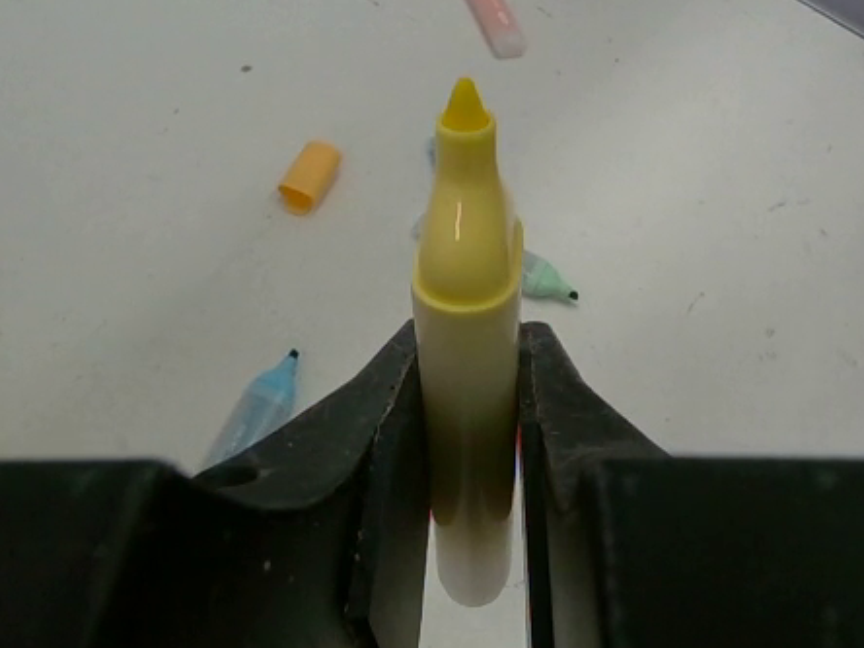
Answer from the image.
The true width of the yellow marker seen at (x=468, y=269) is 1.4 centimetres.
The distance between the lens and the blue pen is 37.5 centimetres.
